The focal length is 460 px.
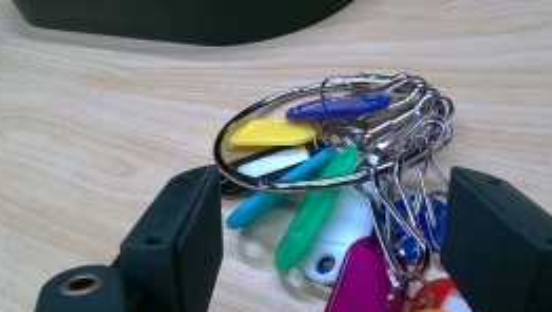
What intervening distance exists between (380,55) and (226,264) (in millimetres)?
127

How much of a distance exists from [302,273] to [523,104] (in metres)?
0.11

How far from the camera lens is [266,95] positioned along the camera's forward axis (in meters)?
0.22

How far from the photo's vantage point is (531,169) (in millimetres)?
156

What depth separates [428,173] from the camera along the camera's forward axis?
0.541 ft

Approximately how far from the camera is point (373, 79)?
0.20m

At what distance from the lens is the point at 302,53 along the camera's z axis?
0.24 metres

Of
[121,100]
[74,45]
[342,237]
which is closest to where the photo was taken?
[342,237]

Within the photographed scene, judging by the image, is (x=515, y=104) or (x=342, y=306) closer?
(x=342, y=306)

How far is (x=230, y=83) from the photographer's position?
9.26 inches

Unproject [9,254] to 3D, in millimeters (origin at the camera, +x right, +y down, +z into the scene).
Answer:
(-107, 40, 186)

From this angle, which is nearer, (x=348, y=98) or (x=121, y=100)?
(x=348, y=98)

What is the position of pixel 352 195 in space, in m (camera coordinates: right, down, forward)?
(0.026, 0.013, 0.150)

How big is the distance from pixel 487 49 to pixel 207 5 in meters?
0.14

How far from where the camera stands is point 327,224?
0.483 feet

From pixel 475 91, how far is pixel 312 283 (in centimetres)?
10.9

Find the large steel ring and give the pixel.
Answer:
(293, 144)

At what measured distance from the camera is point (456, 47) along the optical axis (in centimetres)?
21.4
